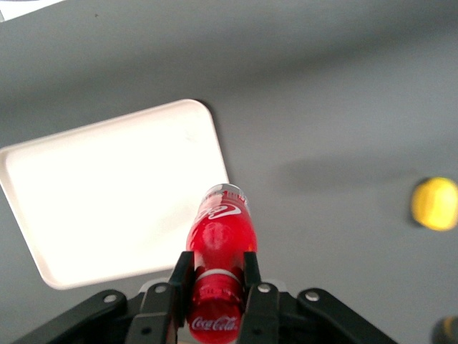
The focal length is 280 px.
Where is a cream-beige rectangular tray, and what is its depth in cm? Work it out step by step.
Location: (104, 195)
Edge pixels: (19, 225), (225, 170)
Size in the image = √((225 − 19)² + (225 − 170)²) = 213 px
Physical size ≈ 37.3 cm
Distance = focal length × physical size ÷ size in the image = 280 × 37.3 ÷ 213 = 49.0 cm
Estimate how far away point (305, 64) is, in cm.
40.1
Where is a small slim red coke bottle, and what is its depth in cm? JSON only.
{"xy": [222, 234], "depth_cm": 16.5}
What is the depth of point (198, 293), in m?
0.12
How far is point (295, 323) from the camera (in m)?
0.10
